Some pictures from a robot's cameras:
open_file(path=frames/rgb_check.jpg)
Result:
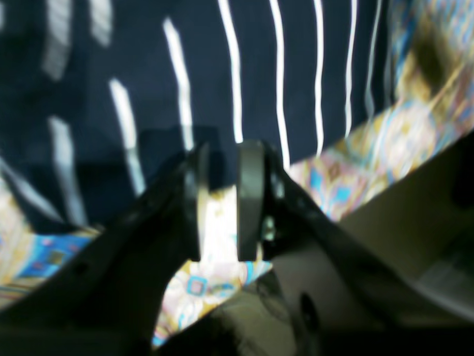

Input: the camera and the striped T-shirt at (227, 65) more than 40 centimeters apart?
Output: No
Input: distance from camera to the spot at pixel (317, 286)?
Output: 7.1 centimeters
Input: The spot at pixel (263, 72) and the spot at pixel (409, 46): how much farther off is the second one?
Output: 5.8 centimeters
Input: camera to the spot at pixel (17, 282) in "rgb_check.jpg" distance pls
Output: 14.6 centimeters
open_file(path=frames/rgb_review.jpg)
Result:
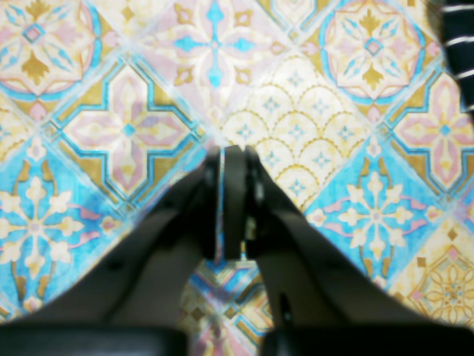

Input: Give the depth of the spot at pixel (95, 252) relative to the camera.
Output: 18.1 centimeters
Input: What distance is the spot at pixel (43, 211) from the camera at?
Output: 17.9 centimeters
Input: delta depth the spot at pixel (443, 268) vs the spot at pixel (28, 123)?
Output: 3.2 centimeters
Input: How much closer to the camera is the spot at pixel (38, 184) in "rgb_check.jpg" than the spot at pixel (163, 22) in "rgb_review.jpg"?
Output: 4.8 centimeters
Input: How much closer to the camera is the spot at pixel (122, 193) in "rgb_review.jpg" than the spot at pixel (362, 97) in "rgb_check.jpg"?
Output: 5.5 centimeters
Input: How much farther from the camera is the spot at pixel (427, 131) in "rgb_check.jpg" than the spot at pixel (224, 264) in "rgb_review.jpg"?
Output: 8.8 centimeters
